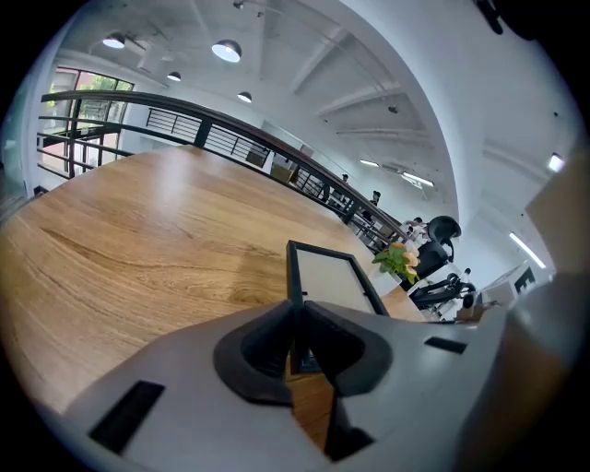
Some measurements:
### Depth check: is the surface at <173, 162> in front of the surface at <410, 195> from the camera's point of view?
yes

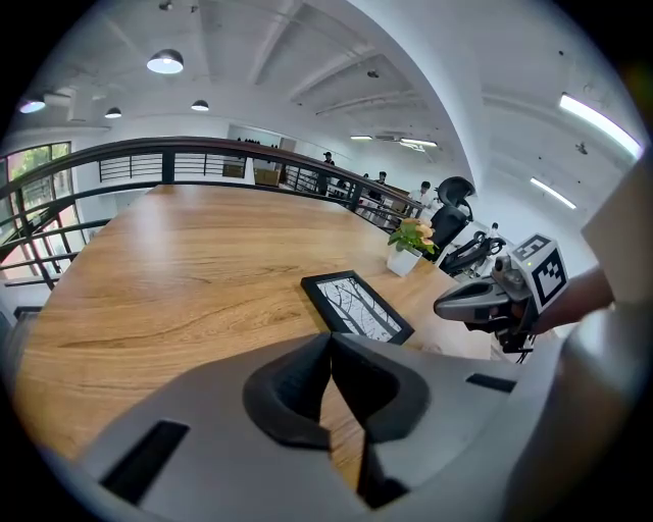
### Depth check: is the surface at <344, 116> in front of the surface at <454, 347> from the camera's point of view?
no

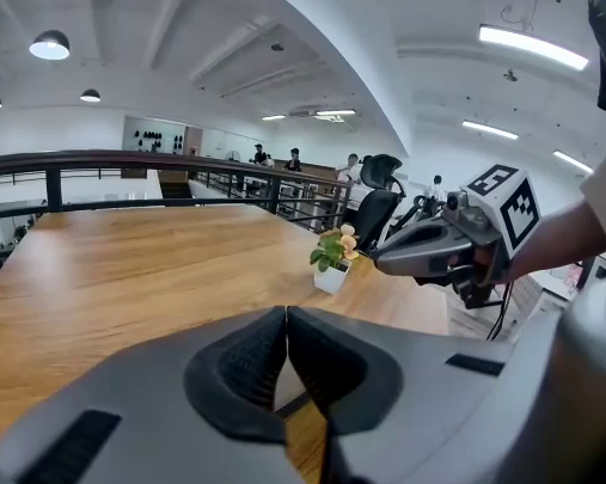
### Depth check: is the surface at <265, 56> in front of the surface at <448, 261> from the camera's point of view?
no

